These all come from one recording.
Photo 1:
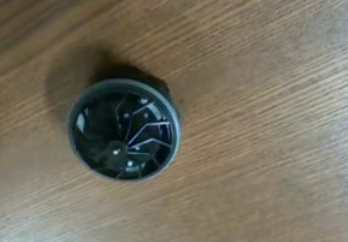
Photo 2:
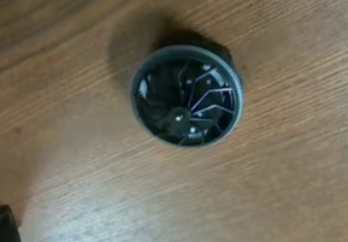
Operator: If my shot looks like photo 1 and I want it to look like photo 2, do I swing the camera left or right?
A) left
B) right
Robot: A
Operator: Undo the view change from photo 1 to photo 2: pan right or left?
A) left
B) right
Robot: B
